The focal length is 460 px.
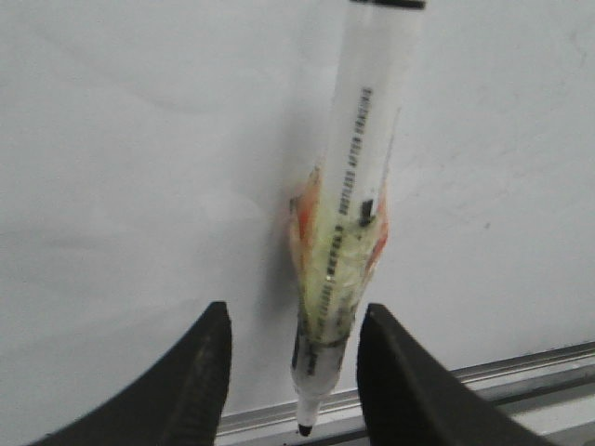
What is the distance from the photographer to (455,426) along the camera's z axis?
0.067 m

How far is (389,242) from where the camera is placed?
0.153 meters

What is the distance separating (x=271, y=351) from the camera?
164 mm

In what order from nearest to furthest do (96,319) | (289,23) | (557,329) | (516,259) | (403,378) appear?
(403,378) → (289,23) → (96,319) → (516,259) → (557,329)

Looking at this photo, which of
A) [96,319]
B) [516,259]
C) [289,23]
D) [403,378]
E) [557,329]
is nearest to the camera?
[403,378]

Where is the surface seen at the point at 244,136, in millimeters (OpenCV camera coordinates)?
(-15, -18, 124)

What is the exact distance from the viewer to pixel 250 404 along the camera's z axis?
0.578ft

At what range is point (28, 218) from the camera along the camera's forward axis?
0.121 meters

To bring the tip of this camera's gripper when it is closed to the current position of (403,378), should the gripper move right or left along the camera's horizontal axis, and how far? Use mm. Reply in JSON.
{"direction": "right", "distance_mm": 19}

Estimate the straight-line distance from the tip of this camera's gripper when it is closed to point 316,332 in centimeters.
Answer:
1.1

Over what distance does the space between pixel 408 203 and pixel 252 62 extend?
6.7 centimetres

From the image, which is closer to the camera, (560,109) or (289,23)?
(289,23)

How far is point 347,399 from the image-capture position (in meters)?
0.186

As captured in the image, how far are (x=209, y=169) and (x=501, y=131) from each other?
0.296 feet

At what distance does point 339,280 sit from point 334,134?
0.038m

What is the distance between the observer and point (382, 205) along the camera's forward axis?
0.137 m

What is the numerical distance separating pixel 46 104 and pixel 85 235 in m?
0.037

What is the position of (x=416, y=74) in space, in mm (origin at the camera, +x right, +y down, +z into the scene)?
(33, -36, 128)

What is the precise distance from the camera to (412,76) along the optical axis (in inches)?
5.04

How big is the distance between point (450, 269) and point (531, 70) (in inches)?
2.81

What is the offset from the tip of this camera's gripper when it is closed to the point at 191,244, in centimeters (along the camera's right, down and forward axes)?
(-3.1, -2.1, 2.0)

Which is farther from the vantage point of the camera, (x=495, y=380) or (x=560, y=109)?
(x=495, y=380)

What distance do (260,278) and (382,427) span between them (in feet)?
0.214

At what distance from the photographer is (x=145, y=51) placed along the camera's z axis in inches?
4.28

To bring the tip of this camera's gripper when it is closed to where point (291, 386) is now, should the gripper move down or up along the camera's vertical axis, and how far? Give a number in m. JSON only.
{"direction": "down", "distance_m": 0.037}

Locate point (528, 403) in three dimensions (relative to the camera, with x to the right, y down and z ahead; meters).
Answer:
(0.116, 0.100, 0.233)

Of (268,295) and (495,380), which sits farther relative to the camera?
(495,380)
